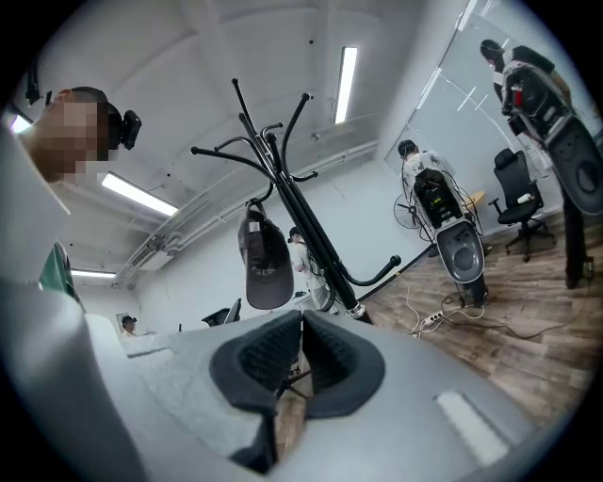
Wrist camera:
What's the depth to the coat rack @ x=304, y=213? No need to be exact.
0.3 m
How far off is the spot at pixel x=384, y=193 from whoever took this picture? No need to be exact.
3.0 m
What depth does the camera see the spot at pixel x=350, y=192 at? No need to be exact.
3.1 m
Report the depth value at the spot at pixel x=367, y=211. No need to be exact.
2.9 m
